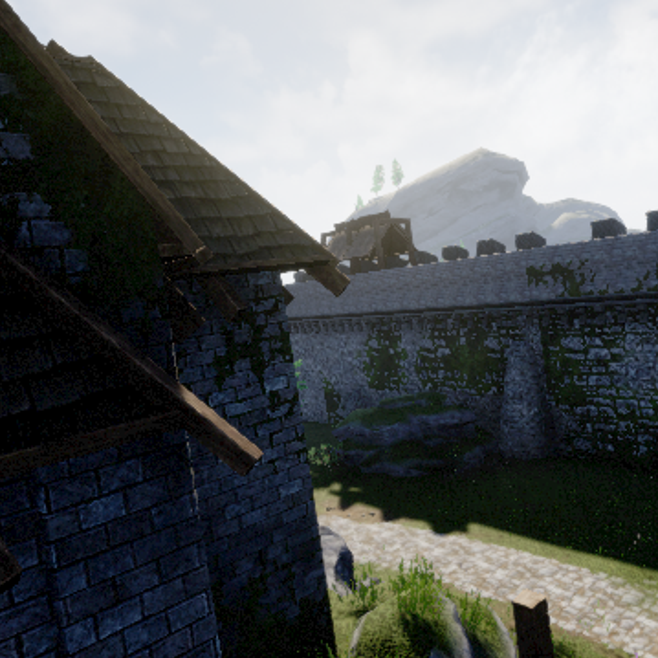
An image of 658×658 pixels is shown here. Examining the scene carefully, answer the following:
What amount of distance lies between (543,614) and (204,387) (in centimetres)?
538

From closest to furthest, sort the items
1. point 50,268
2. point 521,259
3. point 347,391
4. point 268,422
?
point 50,268
point 268,422
point 521,259
point 347,391

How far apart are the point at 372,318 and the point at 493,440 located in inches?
465

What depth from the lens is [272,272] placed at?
850 centimetres

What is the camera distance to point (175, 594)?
4555mm

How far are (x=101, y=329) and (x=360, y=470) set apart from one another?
28019 mm

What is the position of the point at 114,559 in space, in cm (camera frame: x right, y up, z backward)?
(-140, -155, -433)

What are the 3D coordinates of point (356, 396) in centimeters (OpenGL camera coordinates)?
(213, -463, -4097)

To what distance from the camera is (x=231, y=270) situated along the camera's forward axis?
7541 millimetres

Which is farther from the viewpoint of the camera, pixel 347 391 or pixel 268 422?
pixel 347 391

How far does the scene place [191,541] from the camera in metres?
4.63

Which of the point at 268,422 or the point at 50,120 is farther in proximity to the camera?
the point at 268,422

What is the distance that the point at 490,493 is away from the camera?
24.7 m

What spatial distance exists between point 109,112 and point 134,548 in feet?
19.8

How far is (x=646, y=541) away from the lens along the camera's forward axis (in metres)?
17.8

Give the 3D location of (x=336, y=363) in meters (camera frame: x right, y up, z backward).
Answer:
(0.78, -2.46, -42.90)

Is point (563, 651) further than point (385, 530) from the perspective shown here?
No

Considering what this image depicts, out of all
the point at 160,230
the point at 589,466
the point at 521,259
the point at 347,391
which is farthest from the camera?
the point at 347,391

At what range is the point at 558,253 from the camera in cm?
2582

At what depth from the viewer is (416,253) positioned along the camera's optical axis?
1559 inches

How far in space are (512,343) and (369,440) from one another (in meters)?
9.04

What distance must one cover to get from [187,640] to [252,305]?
179 inches

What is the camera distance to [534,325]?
28.2 metres
